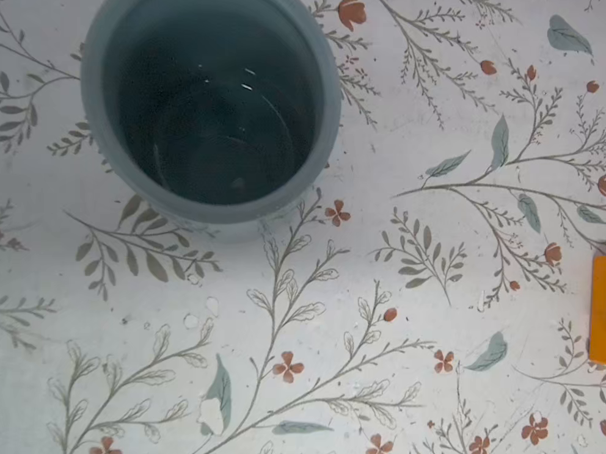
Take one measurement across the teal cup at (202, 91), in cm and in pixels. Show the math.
Real size: about 7.5 cm
Edge pixels: (82, 91), (339, 91)
Apparent size = 339 - 82 = 257 px
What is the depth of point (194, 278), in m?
0.195
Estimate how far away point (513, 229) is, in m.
0.234
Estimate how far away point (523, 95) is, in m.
0.236
